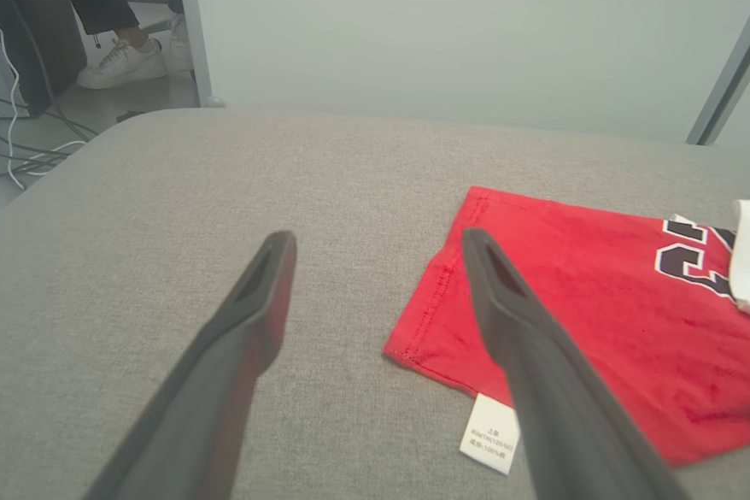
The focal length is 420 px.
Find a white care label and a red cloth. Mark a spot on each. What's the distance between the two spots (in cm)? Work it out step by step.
White care label: pixel (492, 434), depth ≈ 21.1 cm
Red cloth: pixel (719, 379), depth ≈ 21.8 cm
Difference in the image plane ≈ 12.7 cm
Depth difference = 21.8 − 21.1 = 0.7 cm
Distance = √(difference in the image plane² + depth difference²) = √(12.7² + 0.7²) = 12.7 cm
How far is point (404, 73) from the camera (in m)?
0.790
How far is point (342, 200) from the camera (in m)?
0.350
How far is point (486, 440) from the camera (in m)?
0.209
